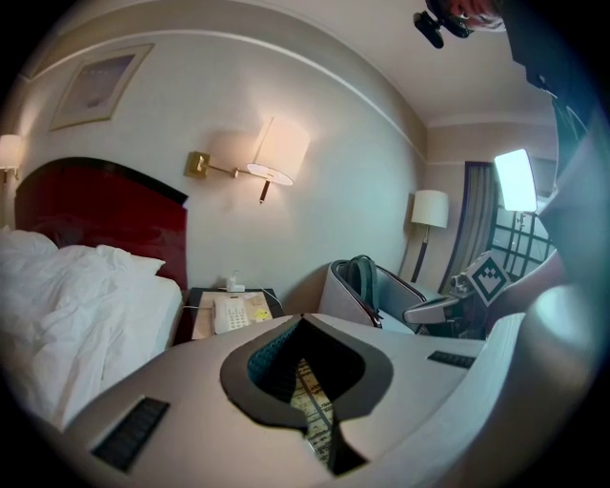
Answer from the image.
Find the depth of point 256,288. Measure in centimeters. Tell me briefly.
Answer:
91.9cm, roughly.
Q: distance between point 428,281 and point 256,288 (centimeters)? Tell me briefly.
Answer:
Straight line: 207.9cm.
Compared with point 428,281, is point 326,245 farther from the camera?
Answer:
no
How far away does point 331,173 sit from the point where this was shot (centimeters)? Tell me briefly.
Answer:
Looks like 96.6cm.
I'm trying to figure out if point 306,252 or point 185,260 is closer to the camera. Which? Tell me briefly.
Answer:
Point 185,260 is closer to the camera.
